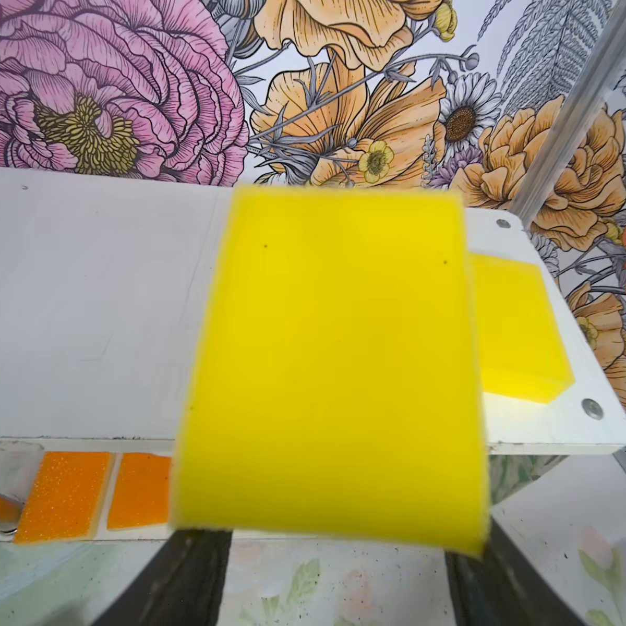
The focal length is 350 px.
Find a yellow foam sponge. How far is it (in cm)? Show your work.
Location: (332, 433)
Edges: (326, 534), (358, 189)
Size in pixels = √((358 - 326)² + (534 - 189)²) = 346 px
Actual size ≈ 8.1 cm
Distance from the camera = focal length · actual size / size in pixels = 350 · 8.1 / 346 = 8.2 cm
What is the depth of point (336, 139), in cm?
50.8
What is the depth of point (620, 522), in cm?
50.0
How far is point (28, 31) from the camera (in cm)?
33.6
